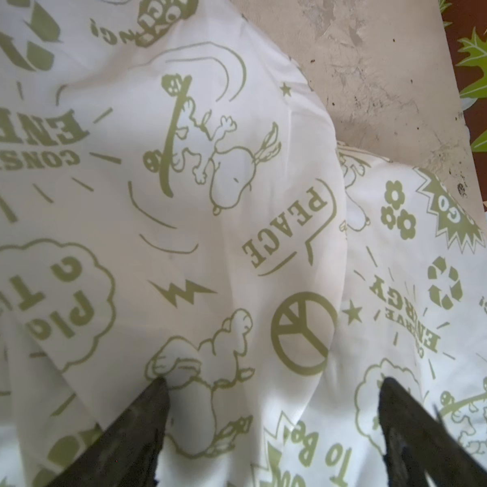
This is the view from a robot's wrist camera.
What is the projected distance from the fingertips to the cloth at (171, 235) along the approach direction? Approx. 3.9 centimeters
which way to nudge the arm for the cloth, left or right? Left
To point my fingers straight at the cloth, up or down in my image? Up
